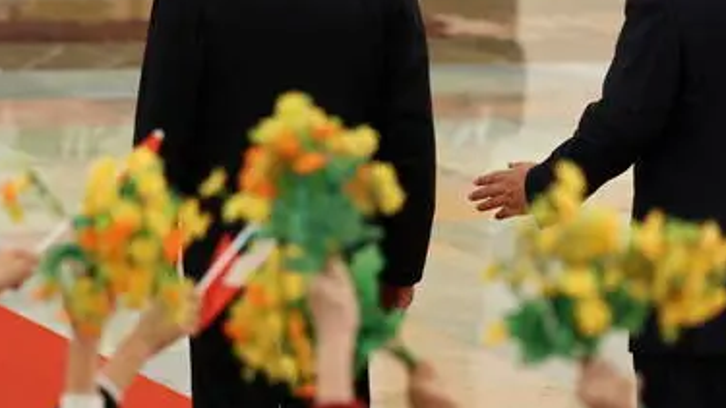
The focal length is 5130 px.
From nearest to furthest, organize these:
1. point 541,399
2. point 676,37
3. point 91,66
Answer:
point 676,37
point 541,399
point 91,66

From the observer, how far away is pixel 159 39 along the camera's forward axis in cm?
1019

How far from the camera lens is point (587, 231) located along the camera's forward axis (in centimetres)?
551

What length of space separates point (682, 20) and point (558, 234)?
383 centimetres

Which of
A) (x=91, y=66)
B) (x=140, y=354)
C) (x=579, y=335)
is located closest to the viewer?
(x=579, y=335)

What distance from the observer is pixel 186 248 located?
10570mm

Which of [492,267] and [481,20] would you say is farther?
[481,20]

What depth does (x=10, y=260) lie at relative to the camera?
6.74 metres

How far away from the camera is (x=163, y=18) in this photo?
33.4 feet

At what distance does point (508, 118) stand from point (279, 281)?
616 inches

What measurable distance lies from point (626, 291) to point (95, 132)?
15.1m

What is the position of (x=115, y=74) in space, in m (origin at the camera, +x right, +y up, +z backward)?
(-1.11, 0.58, -22.97)

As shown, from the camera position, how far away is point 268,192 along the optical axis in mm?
5760

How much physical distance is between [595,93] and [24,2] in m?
4.94

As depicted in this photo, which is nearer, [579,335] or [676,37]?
[579,335]

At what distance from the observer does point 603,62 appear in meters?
23.9

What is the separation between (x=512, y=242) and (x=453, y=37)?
24.4ft

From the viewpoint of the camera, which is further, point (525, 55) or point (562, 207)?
point (525, 55)

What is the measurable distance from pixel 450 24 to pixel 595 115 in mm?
16115

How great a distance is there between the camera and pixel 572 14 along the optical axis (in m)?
26.2

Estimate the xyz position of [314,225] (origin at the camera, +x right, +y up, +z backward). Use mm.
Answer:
(-54, -24, -5682)

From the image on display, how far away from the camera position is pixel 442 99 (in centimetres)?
2199

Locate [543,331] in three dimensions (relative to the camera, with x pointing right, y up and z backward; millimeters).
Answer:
(196, -139, -5577)
